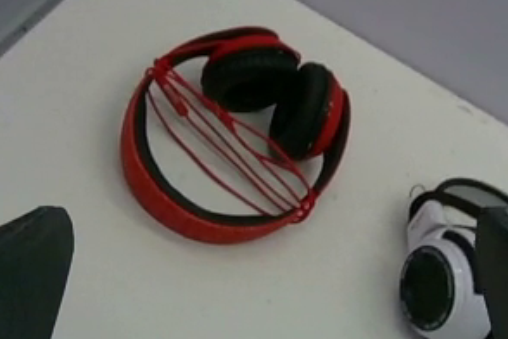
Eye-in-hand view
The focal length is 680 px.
Which side should I shove the white-and-black headphones from, left or right, so it slides out of the frame across the closer side edge?
left
Scanning sideways across the image, starting from which edge, left or right, would the white-and-black headphones turn up sooner?
right
